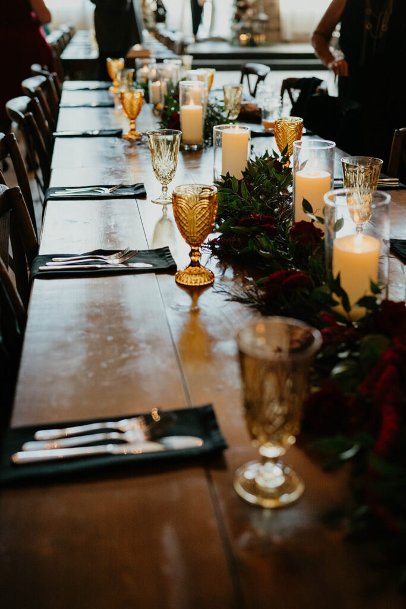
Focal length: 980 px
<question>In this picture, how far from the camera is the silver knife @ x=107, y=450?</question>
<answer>1.08 meters</answer>
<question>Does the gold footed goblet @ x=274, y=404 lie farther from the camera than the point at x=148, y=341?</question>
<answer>Nope</answer>
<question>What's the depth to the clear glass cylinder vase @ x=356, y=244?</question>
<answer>1.28 meters</answer>
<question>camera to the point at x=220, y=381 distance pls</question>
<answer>1.21 meters</answer>
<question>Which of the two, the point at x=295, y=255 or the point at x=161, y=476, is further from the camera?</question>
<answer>The point at x=295, y=255</answer>
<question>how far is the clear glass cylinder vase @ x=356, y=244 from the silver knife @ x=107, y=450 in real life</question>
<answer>0.44 meters</answer>
